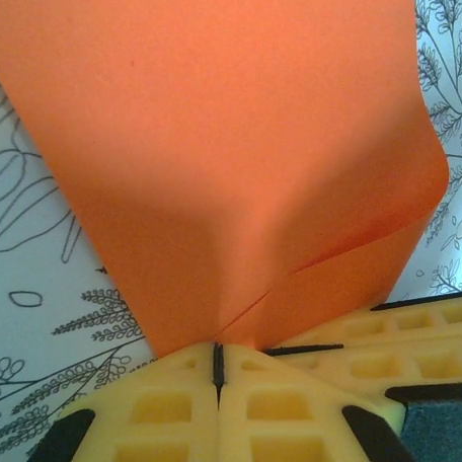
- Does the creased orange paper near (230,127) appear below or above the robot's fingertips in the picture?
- above
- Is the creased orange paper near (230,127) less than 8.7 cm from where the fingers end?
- yes
